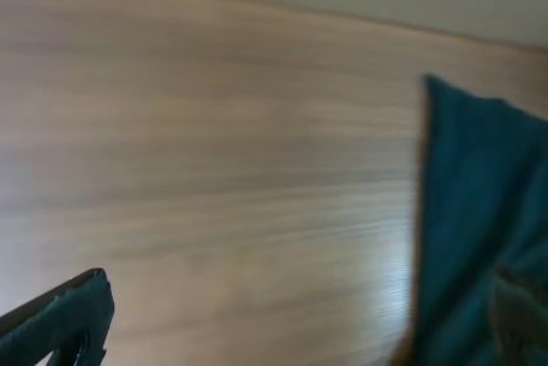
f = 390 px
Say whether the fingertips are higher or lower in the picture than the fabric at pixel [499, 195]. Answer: Lower.
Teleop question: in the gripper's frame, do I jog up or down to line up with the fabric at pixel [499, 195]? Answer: Down.
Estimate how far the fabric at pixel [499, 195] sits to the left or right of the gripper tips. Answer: Right 22.5 centimetres.
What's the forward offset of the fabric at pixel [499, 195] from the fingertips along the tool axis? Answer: 30.9 centimetres.
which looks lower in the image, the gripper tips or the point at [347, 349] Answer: The point at [347, 349].
